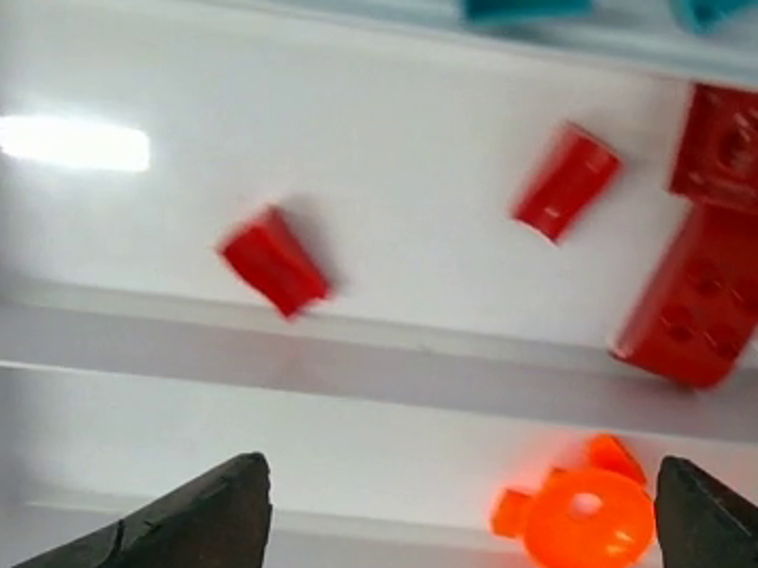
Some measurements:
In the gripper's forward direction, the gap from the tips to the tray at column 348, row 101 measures 12.6 centimeters.
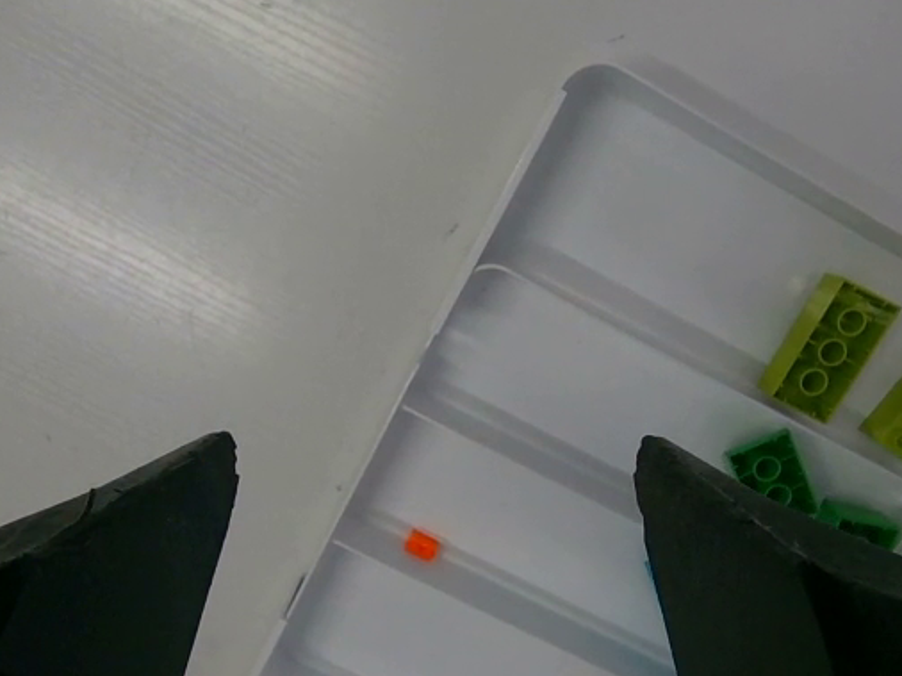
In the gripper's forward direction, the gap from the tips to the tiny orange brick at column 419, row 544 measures 8.4 centimeters.
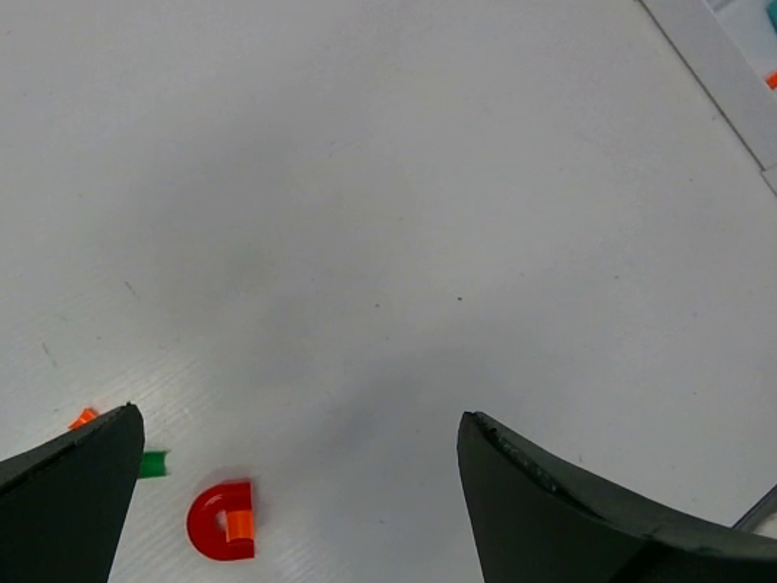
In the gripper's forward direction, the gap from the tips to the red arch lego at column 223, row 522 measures 5.6 centimeters.
